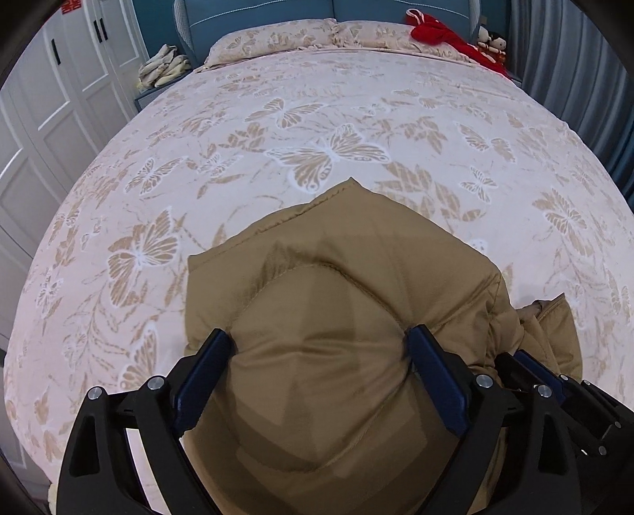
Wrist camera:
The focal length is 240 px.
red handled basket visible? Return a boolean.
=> False
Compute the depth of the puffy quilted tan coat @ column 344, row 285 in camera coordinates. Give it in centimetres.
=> Roughly 10.6 cm.
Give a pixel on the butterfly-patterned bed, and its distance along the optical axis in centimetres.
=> column 277, row 118, 38.7 cm
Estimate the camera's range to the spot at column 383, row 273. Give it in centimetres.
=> Roughly 10.6 cm.
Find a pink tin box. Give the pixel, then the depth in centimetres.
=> Not in frame.
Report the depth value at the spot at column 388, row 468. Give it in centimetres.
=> Roughly 7.5 cm.
